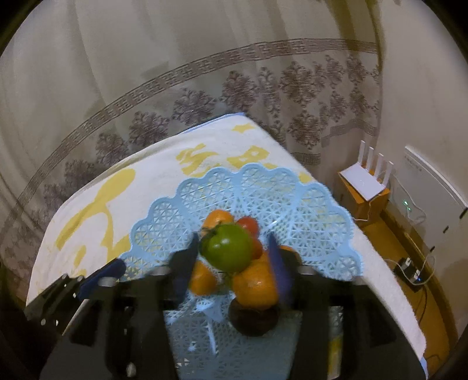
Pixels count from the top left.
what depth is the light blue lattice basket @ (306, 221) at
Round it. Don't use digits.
Seventeen centimetres.

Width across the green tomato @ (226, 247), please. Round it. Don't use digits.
Three centimetres.

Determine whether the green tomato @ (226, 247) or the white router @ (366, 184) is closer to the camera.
The green tomato.

